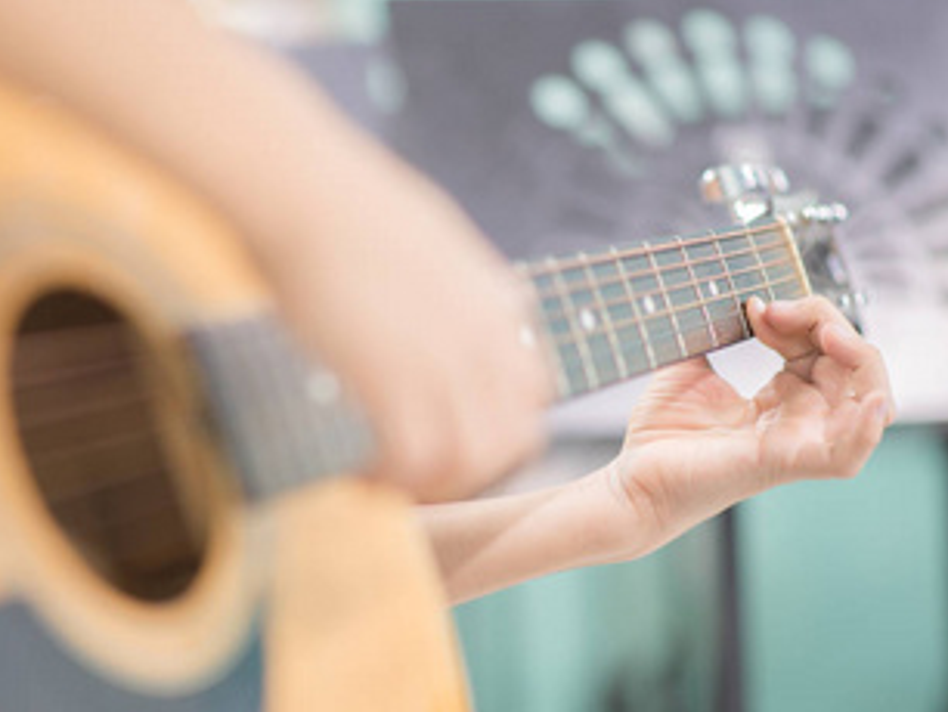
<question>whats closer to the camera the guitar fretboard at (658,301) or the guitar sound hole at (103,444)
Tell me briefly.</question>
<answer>The guitar sound hole is the nearer one.</answer>
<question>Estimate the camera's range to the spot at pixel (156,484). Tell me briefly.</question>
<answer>I'd say 644 mm.</answer>
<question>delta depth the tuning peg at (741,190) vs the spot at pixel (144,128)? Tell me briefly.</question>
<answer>261 mm, approximately.</answer>
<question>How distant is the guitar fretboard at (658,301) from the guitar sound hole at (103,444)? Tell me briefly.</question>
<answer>It's about 275 mm.</answer>
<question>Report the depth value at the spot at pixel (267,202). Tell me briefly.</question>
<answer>634 mm or so.</answer>
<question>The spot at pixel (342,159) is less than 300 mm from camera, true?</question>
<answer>No</answer>
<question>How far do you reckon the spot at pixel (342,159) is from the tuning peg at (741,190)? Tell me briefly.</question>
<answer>304 mm or so.</answer>
